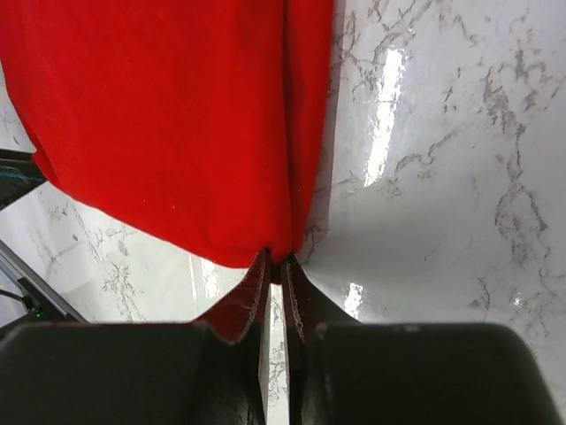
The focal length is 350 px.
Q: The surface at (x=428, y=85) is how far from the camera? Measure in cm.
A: Approx. 9.3 centimeters
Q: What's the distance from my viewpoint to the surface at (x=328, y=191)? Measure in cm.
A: Approx. 12.6 centimeters
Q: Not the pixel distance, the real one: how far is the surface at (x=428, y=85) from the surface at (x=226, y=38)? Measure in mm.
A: Approx. 63 millimeters
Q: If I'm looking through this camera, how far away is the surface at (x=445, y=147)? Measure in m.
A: Approx. 0.096 meters
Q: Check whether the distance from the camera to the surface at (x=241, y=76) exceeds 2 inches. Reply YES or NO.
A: YES
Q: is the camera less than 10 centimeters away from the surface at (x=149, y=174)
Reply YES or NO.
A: NO
